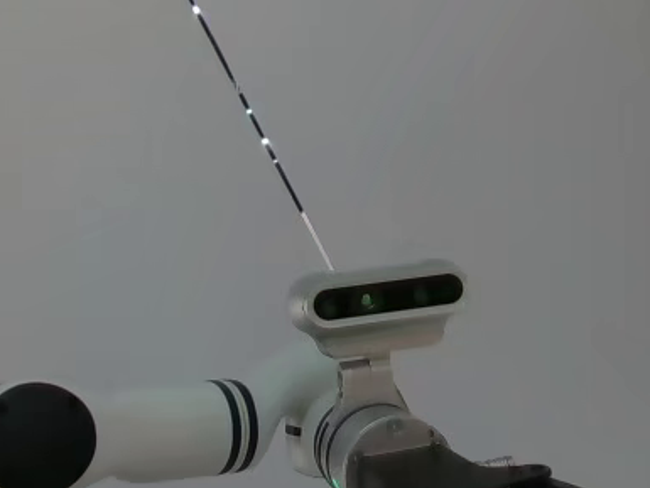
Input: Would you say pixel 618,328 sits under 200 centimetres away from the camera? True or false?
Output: True
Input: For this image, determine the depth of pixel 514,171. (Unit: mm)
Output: Estimated at 933 millimetres.
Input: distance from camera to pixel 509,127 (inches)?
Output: Roughly 37 inches.
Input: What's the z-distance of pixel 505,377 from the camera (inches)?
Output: Around 36 inches.
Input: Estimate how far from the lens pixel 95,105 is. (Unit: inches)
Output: Depth: 35 inches.
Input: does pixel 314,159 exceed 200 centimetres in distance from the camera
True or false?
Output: False
